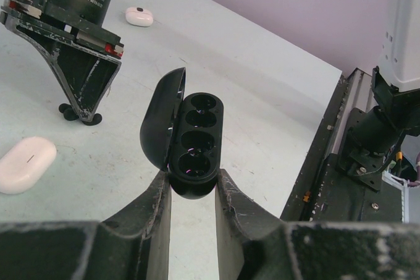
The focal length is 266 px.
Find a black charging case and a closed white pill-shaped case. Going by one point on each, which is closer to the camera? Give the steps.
Black charging case: pixel (193, 138), depth ≈ 13.5 cm
Closed white pill-shaped case: pixel (23, 164), depth ≈ 25.1 cm
Depths: 13.5 < 25.1
Answer: black charging case
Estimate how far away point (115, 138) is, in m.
0.330
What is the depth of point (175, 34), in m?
0.542
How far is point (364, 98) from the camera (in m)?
0.587
